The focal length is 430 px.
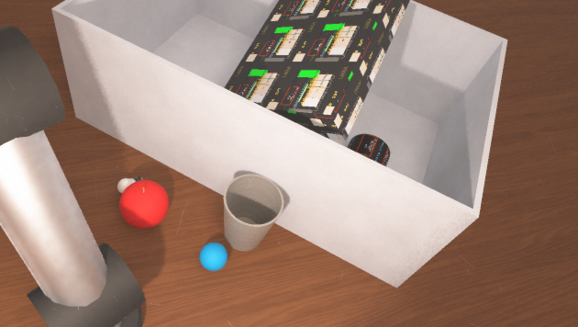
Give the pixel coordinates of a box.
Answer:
(325, 45)

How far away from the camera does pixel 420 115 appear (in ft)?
3.042

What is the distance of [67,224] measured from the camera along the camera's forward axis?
0.376 m

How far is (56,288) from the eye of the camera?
402 millimetres

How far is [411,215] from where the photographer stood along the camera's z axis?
55.4 centimetres

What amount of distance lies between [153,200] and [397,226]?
33.3 centimetres

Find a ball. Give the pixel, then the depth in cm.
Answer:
[213, 256], 59.9 cm

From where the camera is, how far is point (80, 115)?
2.349 feet

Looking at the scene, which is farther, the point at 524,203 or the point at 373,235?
the point at 524,203

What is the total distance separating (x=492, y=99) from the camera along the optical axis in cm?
65.0

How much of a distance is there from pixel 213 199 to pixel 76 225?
31.7 cm

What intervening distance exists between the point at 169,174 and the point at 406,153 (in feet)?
1.477

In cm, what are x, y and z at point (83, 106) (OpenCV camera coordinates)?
(-34.3, -9.5, 69.2)

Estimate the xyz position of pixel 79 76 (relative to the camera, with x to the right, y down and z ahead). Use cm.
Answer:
(-32.3, -13.3, 63.8)

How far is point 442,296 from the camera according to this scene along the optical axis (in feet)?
2.274

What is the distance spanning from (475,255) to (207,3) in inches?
28.65

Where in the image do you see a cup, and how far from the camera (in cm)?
[250, 208], 66.8 cm

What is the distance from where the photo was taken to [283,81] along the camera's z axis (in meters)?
0.599
